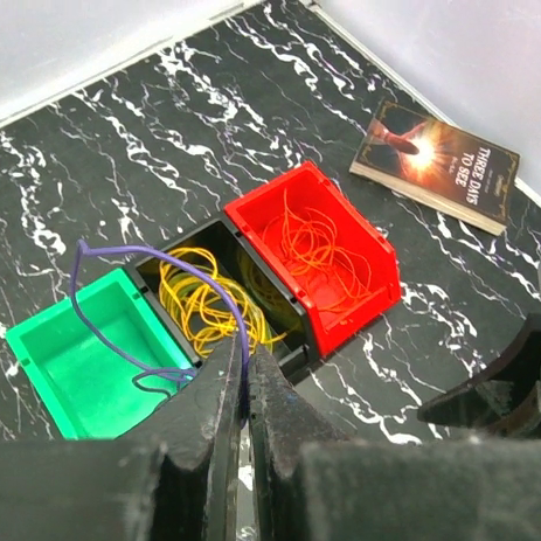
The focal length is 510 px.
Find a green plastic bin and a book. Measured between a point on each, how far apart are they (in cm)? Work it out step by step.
Green plastic bin: at (80, 374), depth ≈ 51.3 cm
Book: at (451, 170), depth ≈ 67.2 cm
Offset across the image ≈ 50.5 cm
Depth offset = 67.2 - 51.3 = 15.9 cm
Total distance = √(offset across the image² + depth offset²) = √(50.5² + 15.9²) = 52.9 cm
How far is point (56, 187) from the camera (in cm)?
60.7
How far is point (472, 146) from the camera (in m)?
0.697
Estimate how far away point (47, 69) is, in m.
0.650
